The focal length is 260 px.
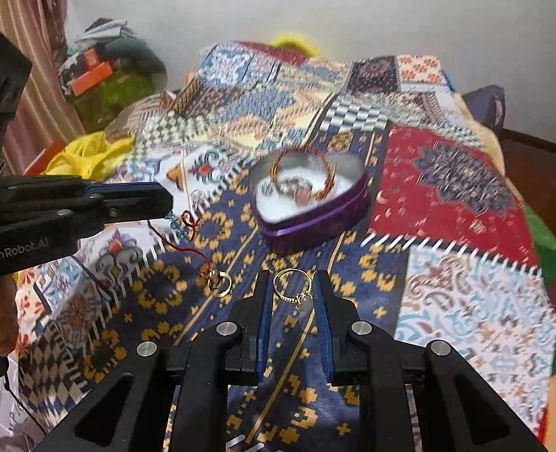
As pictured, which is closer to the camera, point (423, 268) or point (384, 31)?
point (423, 268)

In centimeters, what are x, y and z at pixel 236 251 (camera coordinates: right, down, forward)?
(-3.3, 2.1, 20.6)

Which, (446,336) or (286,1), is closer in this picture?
(446,336)

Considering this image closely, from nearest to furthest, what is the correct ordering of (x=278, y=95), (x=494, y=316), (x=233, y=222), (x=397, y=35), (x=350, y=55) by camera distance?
(x=494, y=316), (x=233, y=222), (x=278, y=95), (x=397, y=35), (x=350, y=55)

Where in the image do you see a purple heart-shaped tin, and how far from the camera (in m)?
(318, 223), 0.178 m

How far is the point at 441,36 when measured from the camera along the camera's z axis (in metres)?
0.870

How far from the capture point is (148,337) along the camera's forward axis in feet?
0.493

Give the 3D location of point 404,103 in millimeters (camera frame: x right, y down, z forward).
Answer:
(283, -275, 487)

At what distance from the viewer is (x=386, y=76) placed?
556mm

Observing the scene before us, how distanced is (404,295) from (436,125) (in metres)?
0.358

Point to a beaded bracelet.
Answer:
[326,177]

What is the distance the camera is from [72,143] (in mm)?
554

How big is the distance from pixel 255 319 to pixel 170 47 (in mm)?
1862

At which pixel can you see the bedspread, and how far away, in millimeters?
[444, 190], 195 millimeters

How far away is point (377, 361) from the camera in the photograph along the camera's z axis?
0.063 m

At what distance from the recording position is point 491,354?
0.312 ft

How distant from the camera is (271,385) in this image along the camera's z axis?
0.123m

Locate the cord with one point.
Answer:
(182, 248)

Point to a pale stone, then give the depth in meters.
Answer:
[305, 301], 0.162 meters

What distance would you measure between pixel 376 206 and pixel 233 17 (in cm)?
151.1

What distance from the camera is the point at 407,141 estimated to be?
0.256 m

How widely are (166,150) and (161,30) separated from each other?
1.599m
